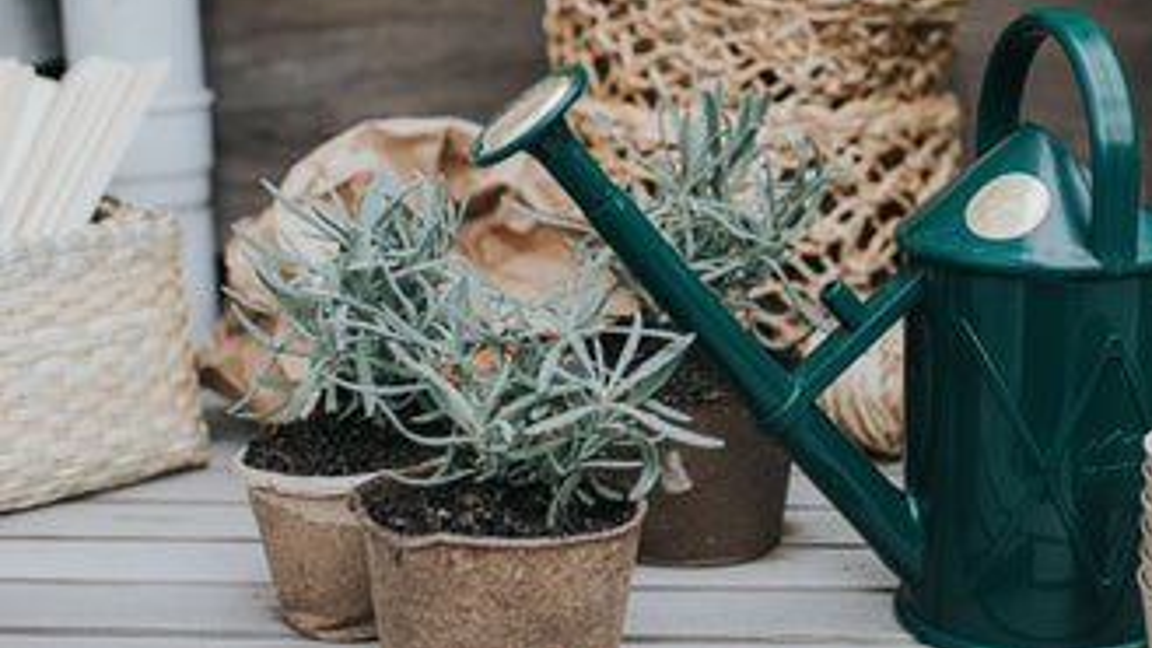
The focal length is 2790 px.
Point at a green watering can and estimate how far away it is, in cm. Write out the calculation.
Pixel: (992, 359)
Edges: (558, 71), (1139, 464)
Span in the image = √((1139 − 558)² + (464 − 71)²) = 701 px
Actual span ≈ 24.2 cm
Depth = focal length × actual span ÷ span in the image = 2790 × 24.2 ÷ 701 = 96.3 cm
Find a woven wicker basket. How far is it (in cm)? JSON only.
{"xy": [775, 50], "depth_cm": 116.1}
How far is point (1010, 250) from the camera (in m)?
0.949
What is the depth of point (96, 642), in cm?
97.7
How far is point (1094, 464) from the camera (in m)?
0.960
